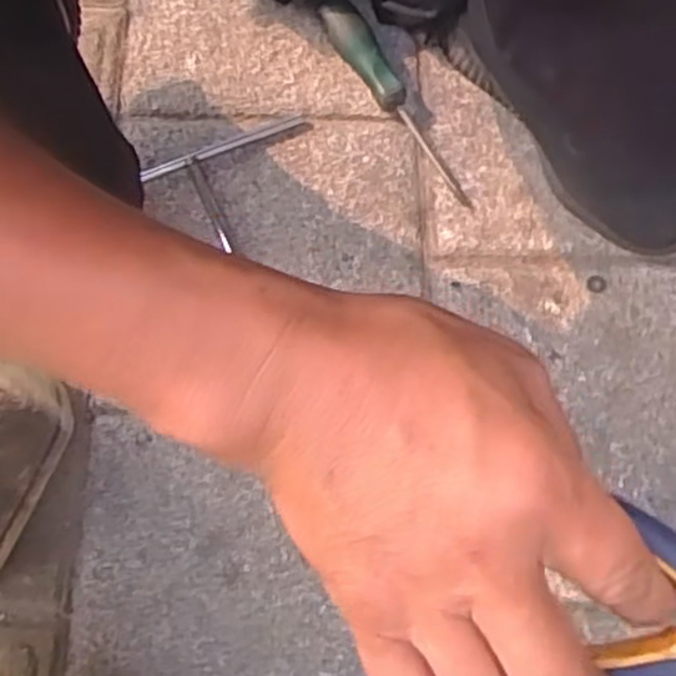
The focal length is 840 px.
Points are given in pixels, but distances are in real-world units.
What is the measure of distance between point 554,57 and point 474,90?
0.14 meters

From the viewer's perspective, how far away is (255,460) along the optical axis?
274 millimetres

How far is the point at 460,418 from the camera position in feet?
0.84

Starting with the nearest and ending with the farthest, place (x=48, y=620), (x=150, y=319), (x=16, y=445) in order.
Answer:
(x=150, y=319), (x=16, y=445), (x=48, y=620)

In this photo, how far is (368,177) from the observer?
67.2 cm

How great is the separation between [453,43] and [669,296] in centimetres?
26.3

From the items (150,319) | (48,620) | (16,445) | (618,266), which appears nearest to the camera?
(150,319)

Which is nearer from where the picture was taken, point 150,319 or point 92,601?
point 150,319

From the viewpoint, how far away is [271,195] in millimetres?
664

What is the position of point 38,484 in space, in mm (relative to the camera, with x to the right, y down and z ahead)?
(-196, 95, 538)

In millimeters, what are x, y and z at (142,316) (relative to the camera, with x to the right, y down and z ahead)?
(-61, -7, 255)

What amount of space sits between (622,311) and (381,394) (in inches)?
17.12

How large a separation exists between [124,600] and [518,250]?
1.266 feet

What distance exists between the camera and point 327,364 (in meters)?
0.26

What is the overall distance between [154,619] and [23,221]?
380 millimetres

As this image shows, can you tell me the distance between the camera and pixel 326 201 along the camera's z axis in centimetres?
66.4

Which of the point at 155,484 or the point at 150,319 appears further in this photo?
the point at 155,484

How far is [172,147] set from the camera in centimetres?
66.8

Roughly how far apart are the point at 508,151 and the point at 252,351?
476 mm

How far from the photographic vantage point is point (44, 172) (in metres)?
0.26

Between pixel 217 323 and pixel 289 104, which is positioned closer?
pixel 217 323

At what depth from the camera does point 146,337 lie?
0.840 ft

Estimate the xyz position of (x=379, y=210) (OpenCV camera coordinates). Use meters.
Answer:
(0.033, -0.102, 0.665)
